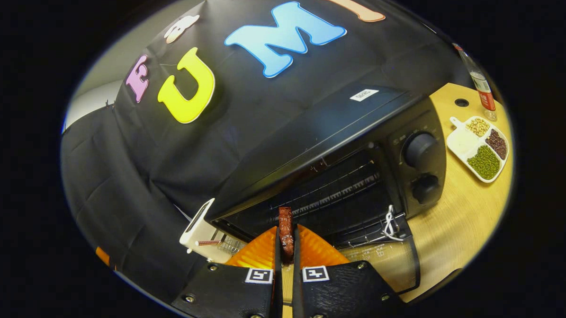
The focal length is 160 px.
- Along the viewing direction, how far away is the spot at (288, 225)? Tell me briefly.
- Roughly 4.7in.
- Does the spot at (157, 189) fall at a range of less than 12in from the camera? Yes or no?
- no
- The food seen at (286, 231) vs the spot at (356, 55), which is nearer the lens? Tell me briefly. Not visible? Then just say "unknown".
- The food seen at (286, 231) is the nearer one.
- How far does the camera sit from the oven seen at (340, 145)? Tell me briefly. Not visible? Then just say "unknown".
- 3.7in or so.
